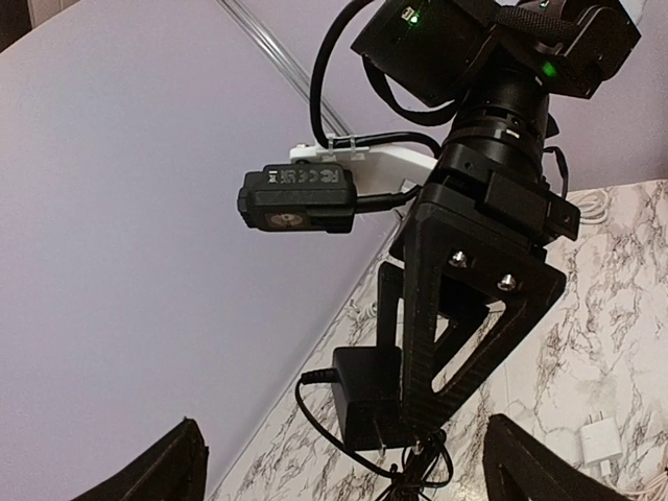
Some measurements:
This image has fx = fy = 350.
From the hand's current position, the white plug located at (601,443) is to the right.
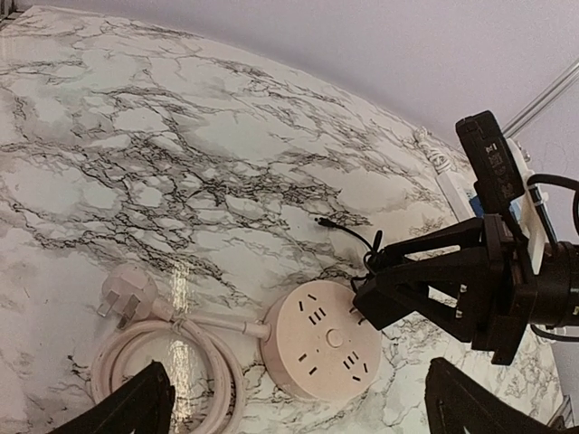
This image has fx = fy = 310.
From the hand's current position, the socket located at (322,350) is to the right.
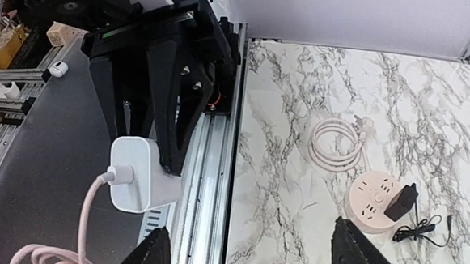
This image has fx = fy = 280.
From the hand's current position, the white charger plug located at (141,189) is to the left.
